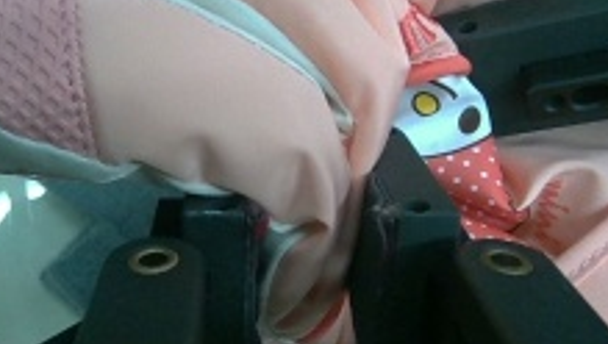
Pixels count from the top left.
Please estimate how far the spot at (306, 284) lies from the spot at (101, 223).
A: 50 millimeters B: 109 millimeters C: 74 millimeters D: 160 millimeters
D: 160 millimeters

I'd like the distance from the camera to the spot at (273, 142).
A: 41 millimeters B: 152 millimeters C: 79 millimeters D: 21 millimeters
C: 79 millimeters

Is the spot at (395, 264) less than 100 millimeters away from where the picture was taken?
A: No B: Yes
B: Yes

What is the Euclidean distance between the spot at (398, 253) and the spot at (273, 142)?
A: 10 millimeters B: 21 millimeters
B: 21 millimeters

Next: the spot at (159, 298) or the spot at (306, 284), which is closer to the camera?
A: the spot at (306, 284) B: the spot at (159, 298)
B: the spot at (159, 298)

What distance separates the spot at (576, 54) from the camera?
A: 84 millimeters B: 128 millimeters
A: 84 millimeters

